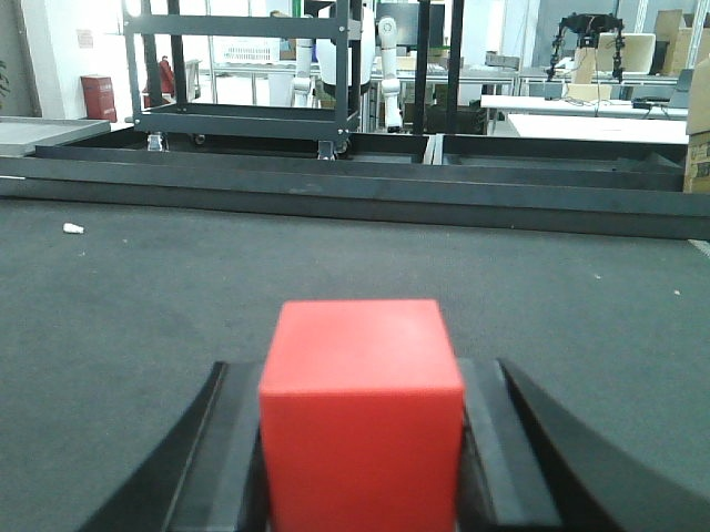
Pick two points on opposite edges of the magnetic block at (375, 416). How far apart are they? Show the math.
Actual size ~ 3.7 cm
Edge pixels: (261, 416), (462, 416)
Apparent size = 462 - 261 = 201 px
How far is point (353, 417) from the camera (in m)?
0.101
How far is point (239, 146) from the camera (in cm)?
189.0
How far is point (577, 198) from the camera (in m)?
0.897
